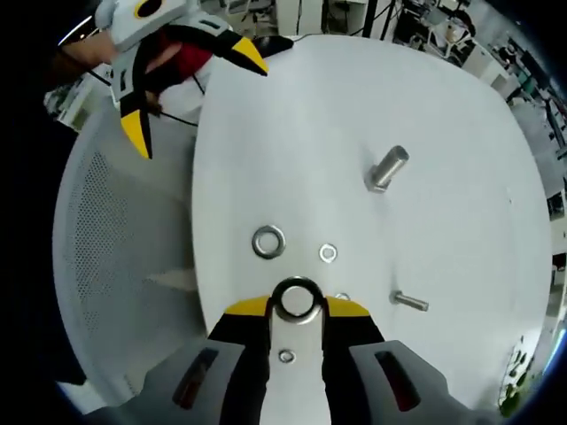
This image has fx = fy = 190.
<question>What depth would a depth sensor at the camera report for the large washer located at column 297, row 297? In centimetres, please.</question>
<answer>18.4</answer>
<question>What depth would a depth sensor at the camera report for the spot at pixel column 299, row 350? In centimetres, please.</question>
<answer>17.0</answer>
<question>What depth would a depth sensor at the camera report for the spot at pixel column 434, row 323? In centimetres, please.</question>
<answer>16.1</answer>
